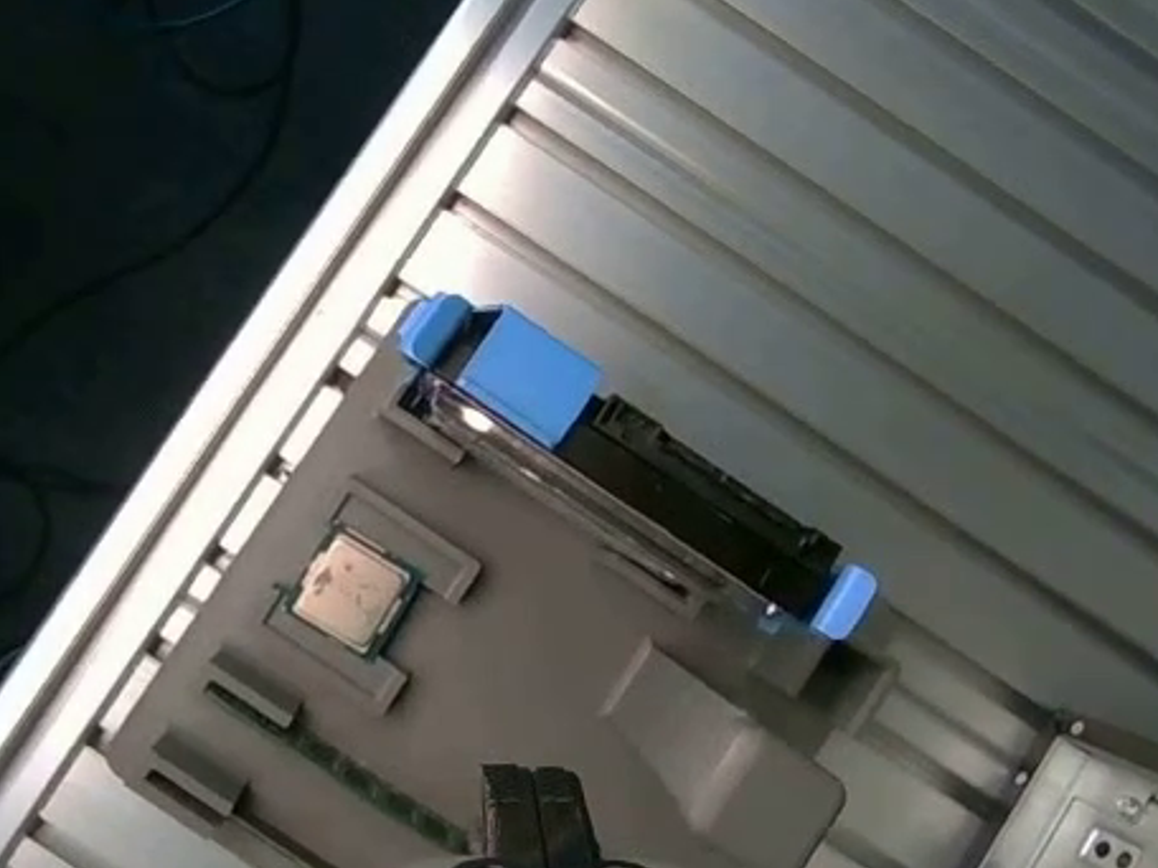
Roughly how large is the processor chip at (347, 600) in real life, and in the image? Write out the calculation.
True span ≈ 3.6 cm
Opposite edges: (327, 635), (379, 548)
Span in the image = √((379 - 327)² + (635 - 548)²) = 101 px
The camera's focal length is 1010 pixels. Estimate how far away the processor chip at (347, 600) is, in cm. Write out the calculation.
Depth = focal length × true span / span in the image = 1010 × 3.6 / 101 = 36.0 cm
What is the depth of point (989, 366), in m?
0.382
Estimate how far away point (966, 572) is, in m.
0.379
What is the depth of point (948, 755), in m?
0.376
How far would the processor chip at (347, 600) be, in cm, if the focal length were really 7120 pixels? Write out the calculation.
Depth = focal length × true span / span in the image = 7120 × 3.6 / 101 = 253.8 cm
